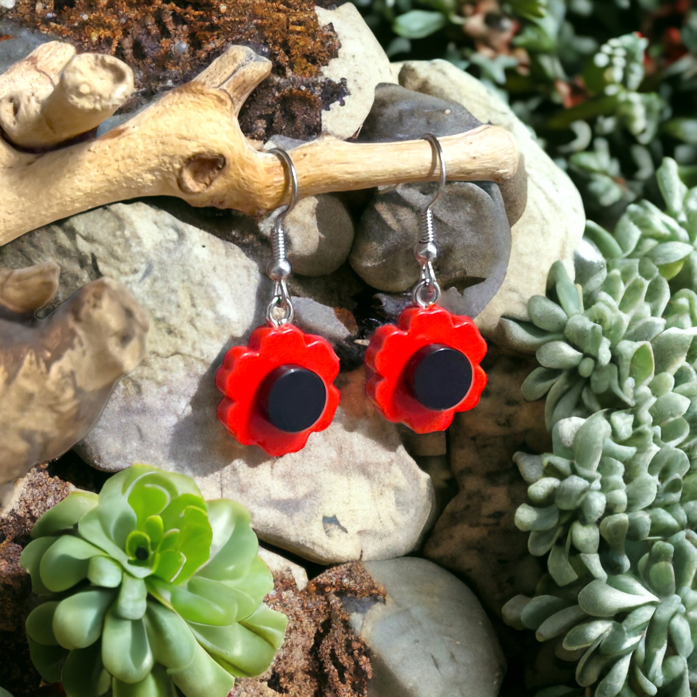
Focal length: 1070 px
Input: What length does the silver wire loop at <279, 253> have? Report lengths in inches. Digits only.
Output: 0.9
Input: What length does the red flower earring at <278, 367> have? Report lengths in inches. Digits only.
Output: 1.6
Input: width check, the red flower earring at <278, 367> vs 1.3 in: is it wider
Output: no
